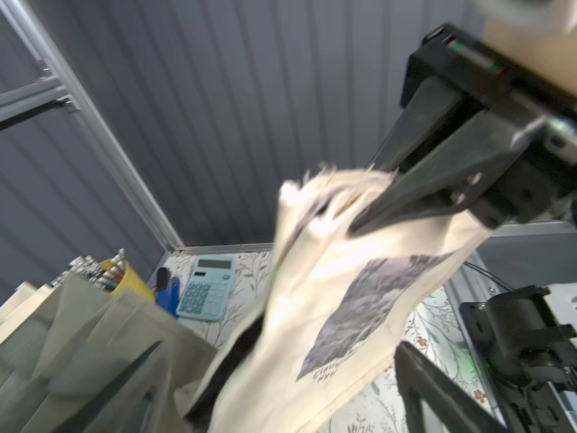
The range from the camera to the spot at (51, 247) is 0.44 metres.
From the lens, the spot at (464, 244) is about 0.16 metres away.
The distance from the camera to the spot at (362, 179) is 0.10 metres.
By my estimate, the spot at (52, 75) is 0.45 metres from the camera.
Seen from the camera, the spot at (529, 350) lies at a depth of 0.30 metres.
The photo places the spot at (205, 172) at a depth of 0.60 metres.
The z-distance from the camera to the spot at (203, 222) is 0.71 metres.
